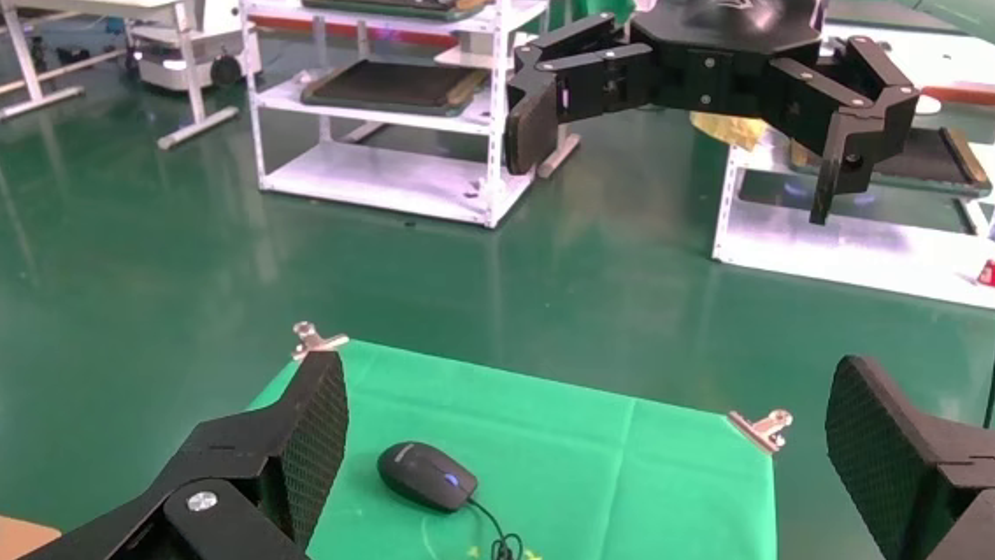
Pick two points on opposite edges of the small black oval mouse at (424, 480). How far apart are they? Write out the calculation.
Actual size ≈ 5.4 cm
Edge pixels: (414, 501), (439, 451)
Size in pixels = sqrt((439 - 414)^2 + (501 - 451)^2) = 56 px
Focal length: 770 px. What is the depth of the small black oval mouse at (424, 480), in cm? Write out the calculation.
Depth = focal length * actual size / size in pixels = 770 * 5.4 / 56 = 74.2 cm
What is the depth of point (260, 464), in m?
0.116
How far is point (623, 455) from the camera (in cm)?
81.7
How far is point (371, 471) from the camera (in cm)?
78.0
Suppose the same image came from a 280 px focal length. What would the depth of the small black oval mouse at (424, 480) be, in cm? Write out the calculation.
Depth = focal length * actual size / size in pixels = 280 * 5.4 / 56 = 27.0 cm
